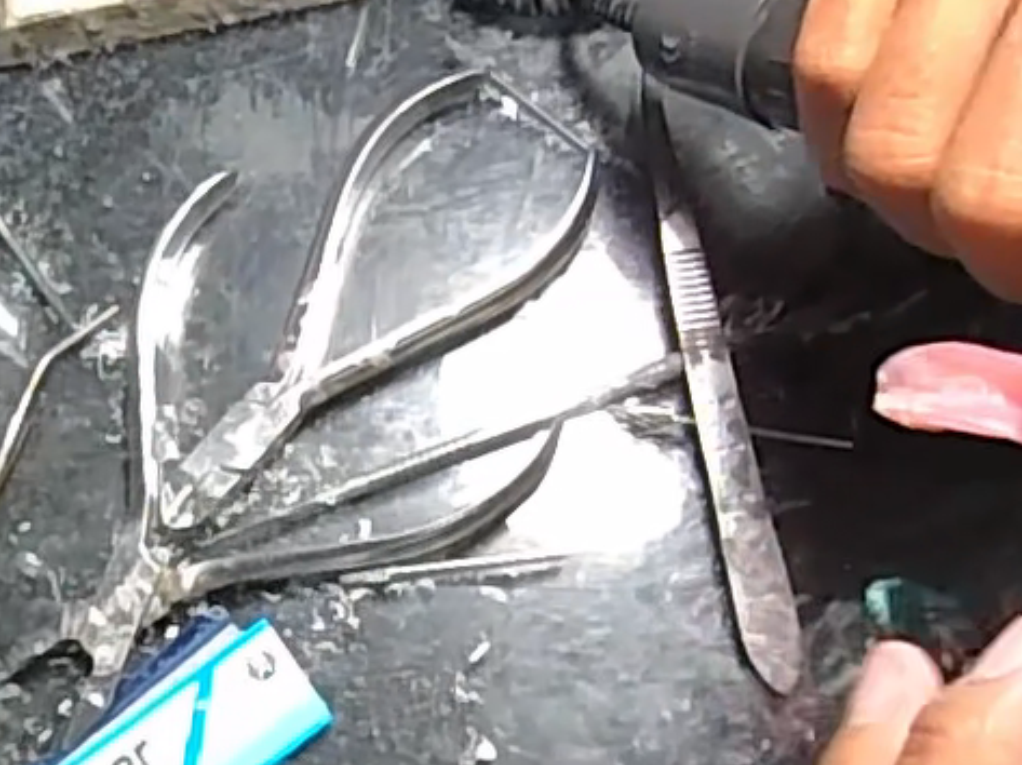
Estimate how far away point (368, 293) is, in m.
0.277
